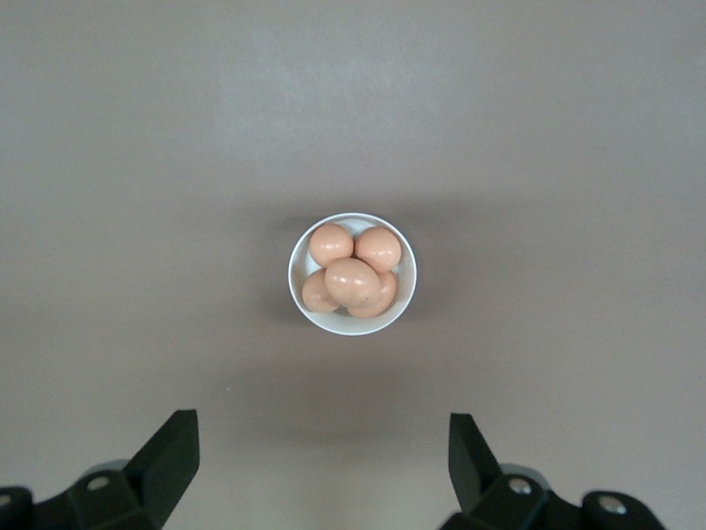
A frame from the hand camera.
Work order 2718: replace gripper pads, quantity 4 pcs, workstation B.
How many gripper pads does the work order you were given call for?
4 pcs
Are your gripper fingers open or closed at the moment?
My gripper fingers are open, with a wide gap between them.
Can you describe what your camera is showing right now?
A white bowl holding several brown eggs sits on a plain pale surface, with two black gripper fingers visible at the bottom of the view.
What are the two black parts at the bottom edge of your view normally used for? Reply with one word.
Gripping
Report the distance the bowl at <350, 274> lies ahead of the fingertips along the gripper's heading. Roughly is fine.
Along the tool axis, the bowl at <350, 274> sits beyond the tool tip by 0.21 metres.
